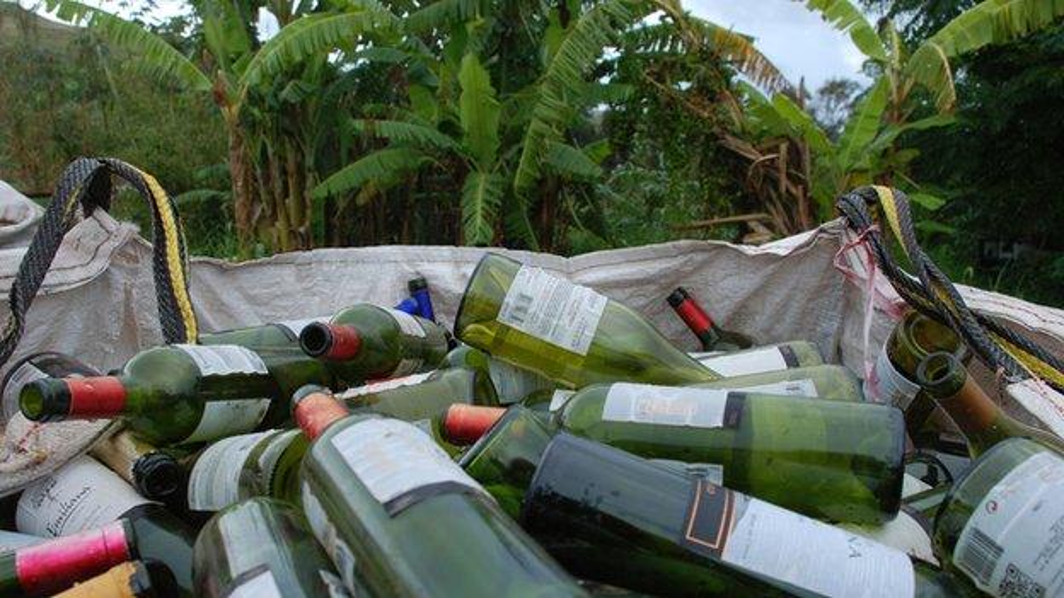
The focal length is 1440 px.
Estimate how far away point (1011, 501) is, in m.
0.833
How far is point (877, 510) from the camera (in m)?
0.903
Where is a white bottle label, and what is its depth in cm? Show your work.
Position in the image: (396, 459)
Endpoints: (333, 438), (483, 489)
Span in pixels = √((483 − 333)² + (489 − 438)²) = 158 px
Physical span ≈ 8.6 cm
Depth = focal length × physical span / span in pixels = 1440 × 8.6 / 158 = 78.4 cm
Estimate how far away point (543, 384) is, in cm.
115.2
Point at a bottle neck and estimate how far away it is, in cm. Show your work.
Position in the image: (74, 399)
Endpoints: (19, 401), (127, 396)
Span in pixels = √((127 − 19)² + (401 − 396)²) = 108 px
Physical span ≈ 7.1 cm
Depth = focal length × physical span / span in pixels = 1440 × 7.1 / 108 = 94.7 cm
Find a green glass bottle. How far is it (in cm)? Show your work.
Position in the image: (759, 442)
Endpoints: (565, 404), (902, 472)
Span in pixels = √((902 − 565)² + (472 − 404)²) = 344 px
Physical span ≈ 22.1 cm
Depth = focal length × physical span / span in pixels = 1440 × 22.1 / 344 = 92.5 cm
